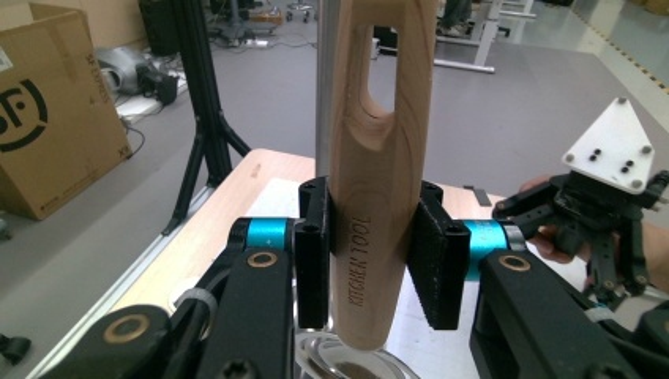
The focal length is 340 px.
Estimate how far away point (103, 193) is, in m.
1.483
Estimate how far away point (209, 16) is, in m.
3.274
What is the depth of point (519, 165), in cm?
178.3
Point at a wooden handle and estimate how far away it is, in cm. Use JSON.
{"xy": [377, 152], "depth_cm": 8.3}
